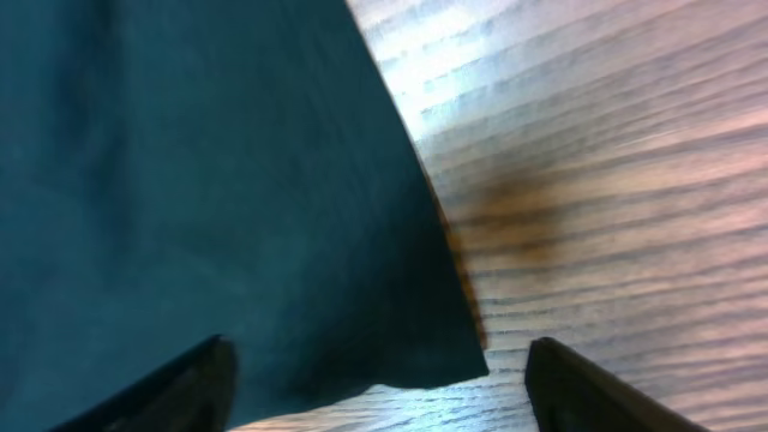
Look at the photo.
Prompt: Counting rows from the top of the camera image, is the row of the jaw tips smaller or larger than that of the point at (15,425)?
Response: smaller

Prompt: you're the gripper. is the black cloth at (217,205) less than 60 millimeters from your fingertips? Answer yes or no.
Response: no

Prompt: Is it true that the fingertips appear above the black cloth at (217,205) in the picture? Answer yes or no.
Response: no

